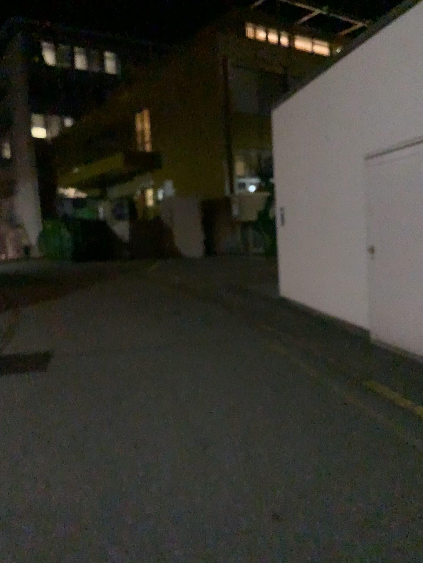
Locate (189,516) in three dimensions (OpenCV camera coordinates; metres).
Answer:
(-0.11, 1.22, 2.41)

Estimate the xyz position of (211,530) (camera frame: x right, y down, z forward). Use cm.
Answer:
(0, 123, 231)

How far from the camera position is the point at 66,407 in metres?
3.86

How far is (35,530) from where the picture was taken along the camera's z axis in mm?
2340

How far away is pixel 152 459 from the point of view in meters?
2.99

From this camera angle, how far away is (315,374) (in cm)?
454

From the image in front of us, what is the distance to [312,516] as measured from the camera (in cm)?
238

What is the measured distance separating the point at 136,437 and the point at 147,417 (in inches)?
13.0

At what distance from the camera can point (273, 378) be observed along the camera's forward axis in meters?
4.46

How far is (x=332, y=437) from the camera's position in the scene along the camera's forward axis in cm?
324

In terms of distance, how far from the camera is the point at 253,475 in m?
2.78

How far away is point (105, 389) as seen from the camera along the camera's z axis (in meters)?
4.24

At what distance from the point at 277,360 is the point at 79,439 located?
92.5 inches

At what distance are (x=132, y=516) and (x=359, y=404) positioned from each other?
6.87 ft

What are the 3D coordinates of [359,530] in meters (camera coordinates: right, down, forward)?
(0.71, 1.22, 2.28)
